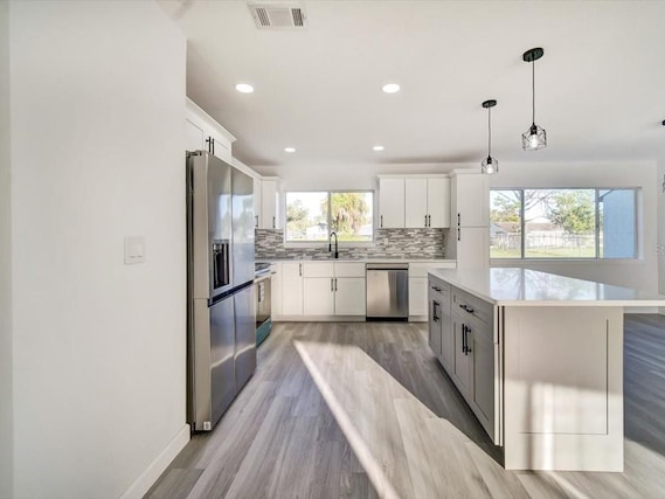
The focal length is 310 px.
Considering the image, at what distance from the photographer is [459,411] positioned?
211 centimetres

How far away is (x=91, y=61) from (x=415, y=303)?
4212 mm

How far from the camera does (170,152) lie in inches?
68.4

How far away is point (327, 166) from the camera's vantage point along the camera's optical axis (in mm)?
5097

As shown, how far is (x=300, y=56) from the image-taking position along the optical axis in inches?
82.4

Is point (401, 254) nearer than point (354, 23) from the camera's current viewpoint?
No

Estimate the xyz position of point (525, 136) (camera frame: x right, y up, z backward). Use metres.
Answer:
(1.38, 0.81, -2.18)

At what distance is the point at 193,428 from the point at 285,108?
8.78 feet

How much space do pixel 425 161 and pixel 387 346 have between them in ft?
9.81

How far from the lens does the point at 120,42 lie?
4.56ft

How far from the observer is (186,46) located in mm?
1957

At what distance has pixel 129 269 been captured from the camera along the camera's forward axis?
1.42 meters

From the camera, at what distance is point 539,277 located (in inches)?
92.7

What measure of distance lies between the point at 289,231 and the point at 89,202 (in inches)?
158

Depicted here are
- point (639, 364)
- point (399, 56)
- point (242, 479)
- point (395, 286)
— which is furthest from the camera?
point (395, 286)

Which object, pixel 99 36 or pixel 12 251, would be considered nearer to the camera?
pixel 12 251

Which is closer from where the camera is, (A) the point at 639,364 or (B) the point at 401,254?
(A) the point at 639,364

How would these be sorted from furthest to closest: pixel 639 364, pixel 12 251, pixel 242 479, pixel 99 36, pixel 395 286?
pixel 395 286 > pixel 639 364 > pixel 242 479 > pixel 99 36 > pixel 12 251

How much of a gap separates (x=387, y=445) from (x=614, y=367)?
127 cm

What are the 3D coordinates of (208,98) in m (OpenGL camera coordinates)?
(-1.08, 1.32, -2.73)

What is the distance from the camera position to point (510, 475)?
61.2 inches

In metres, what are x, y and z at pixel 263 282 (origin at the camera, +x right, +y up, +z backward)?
(-0.82, -0.40, -3.73)

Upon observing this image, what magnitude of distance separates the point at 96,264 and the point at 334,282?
3.49m
